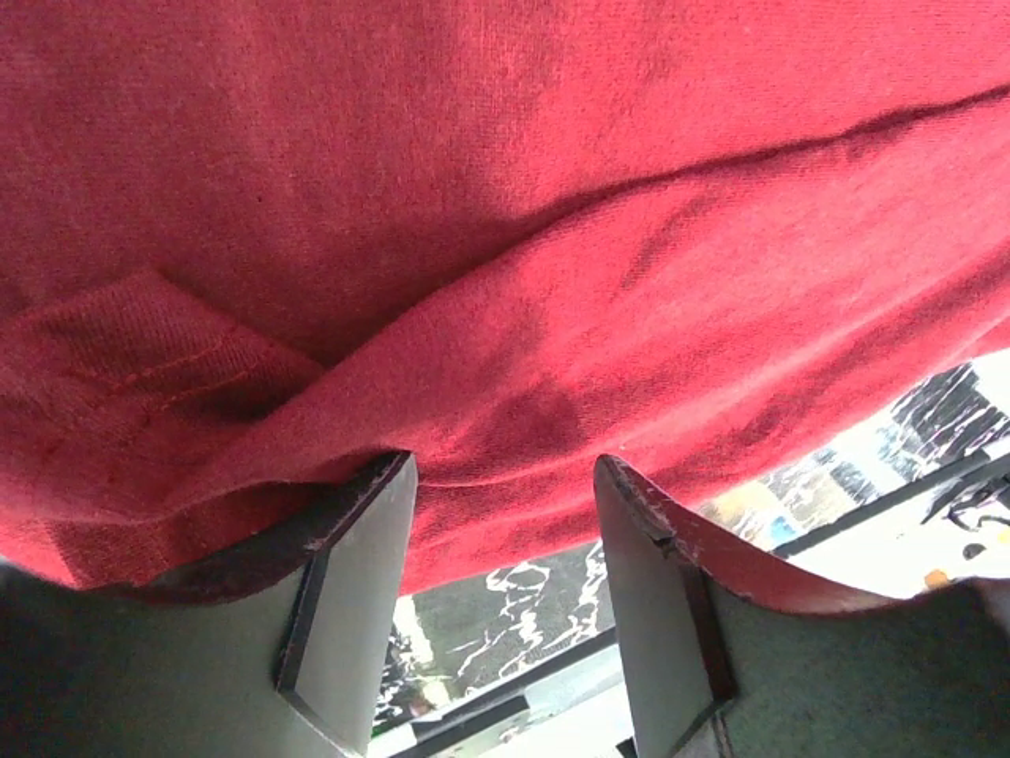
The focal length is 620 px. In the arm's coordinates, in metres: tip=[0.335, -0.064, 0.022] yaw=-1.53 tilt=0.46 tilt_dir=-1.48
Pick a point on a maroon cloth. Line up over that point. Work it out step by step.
Maroon cloth: pixel (510, 240)
Spot straight below the gripper: (498, 462)
Error right in the image: about 0.007 m
Error up in the image: about 0.055 m
Image right, in the arm's axes = (cos(yaw), sin(yaw)) = (cos(-1.53), sin(-1.53)) = (0.041, -0.999)
Image up, in the arm's axes = (-sin(yaw), cos(yaw)) = (0.999, 0.041)
Move = error right * image right + error up * image up = 0.007 * (0.041, -0.999) + 0.055 * (0.999, 0.041) = (0.055, -0.005) m
Target = tip + move = (0.335, -0.064) + (0.055, -0.005) = (0.390, -0.069) m
Distance to move = sqrt(0.055^2 + (-0.005)^2) = 0.055 m
Already lined up (within 0.02 m)? 0.055 >= 0.02, so no
